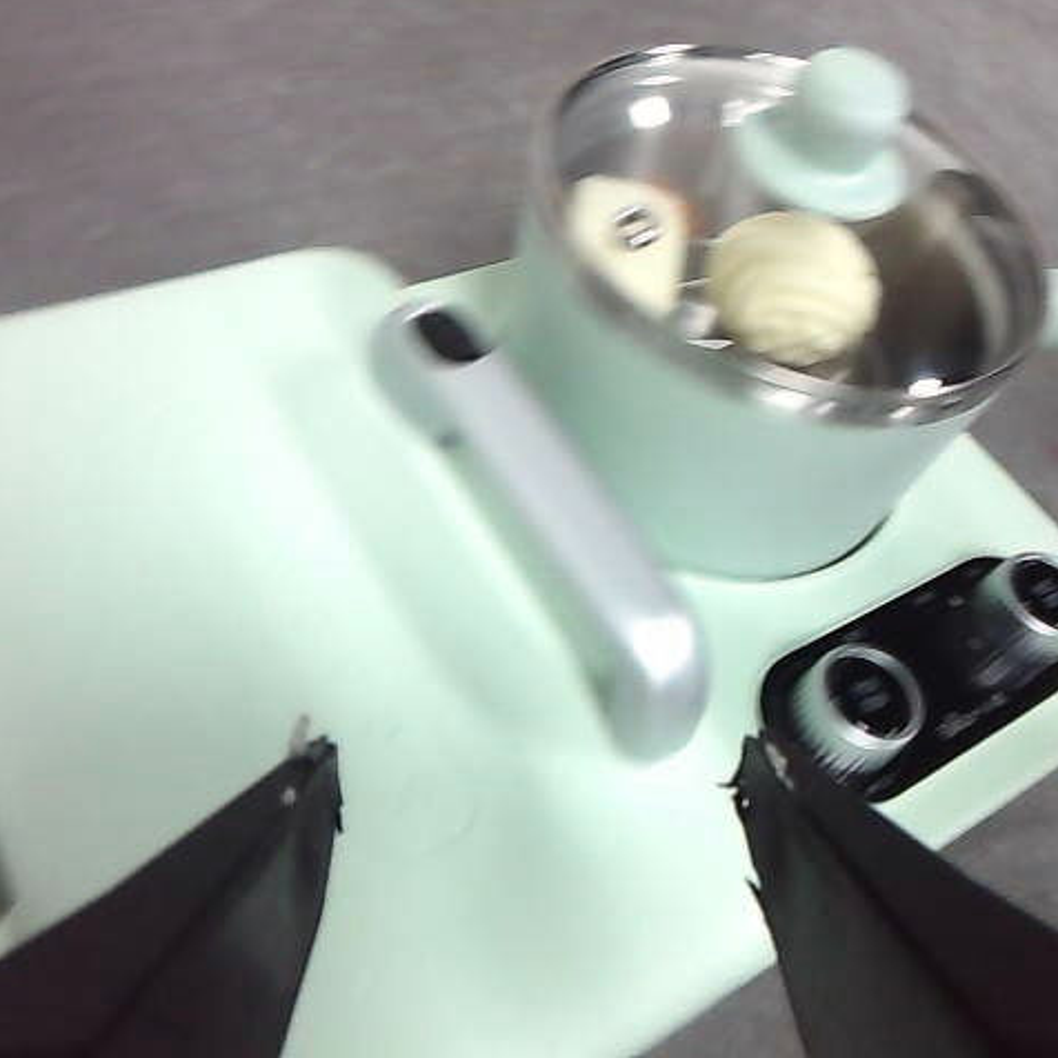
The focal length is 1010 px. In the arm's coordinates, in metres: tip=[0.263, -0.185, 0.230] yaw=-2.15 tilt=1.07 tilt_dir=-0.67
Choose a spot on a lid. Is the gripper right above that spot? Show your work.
Lid: pixel (785, 234)
Spot straight below the gripper: (460, 1025)
Offset right in the picture ≈ 0.092 m
Offset up in the picture ≈ 0.234 m
Picture right, in the arm's axes = (cos(yaw), sin(yaw)) = (cos(-2.15), sin(-2.15)) = (-0.547, -0.837)
Picture up, in the arm's axes = (-sin(yaw), cos(yaw)) = (0.837, -0.547)
Move = offset right × picture right + offset up × picture up = 0.092 × (-0.547, -0.837) + 0.234 × (0.837, -0.547) = (0.146, -0.205) m
New position = tip + move = (0.263, -0.185) + (0.146, -0.205) = (0.409, -0.390) m
Distance to move = √(0.146² + (-0.205)²) = 0.252 m
Lined up (within 0.02 m)? 0.252 ≥ 0.02, so no
